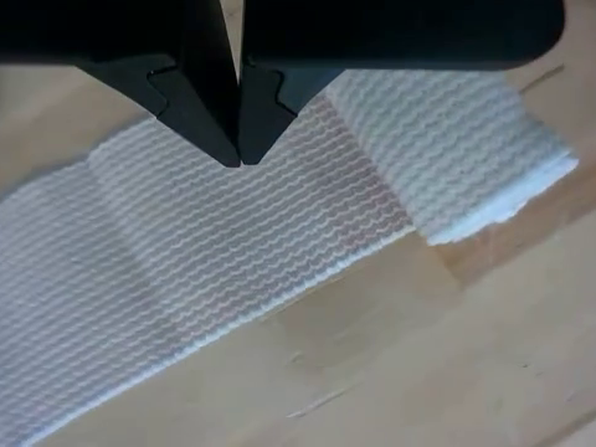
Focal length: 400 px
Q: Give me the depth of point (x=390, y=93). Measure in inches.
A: 4.7 inches, roughly.
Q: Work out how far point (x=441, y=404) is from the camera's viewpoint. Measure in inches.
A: Roughly 4.5 inches.
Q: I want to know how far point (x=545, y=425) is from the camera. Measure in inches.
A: 4.4 inches.
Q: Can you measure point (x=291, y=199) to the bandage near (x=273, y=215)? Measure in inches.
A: 0.3 inches or so.
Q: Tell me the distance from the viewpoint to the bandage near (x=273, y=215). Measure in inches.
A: I'd estimate 5.0 inches.
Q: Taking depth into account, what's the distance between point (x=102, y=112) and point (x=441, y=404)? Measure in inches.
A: It comes to 5.7 inches.
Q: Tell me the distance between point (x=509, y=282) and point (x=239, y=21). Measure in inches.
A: That's roughly 4.9 inches.
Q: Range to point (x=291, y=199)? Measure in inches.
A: About 5.1 inches.
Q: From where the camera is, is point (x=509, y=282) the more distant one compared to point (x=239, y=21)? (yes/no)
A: no
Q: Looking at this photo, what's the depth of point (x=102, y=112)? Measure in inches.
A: It's roughly 5.4 inches from the lens.
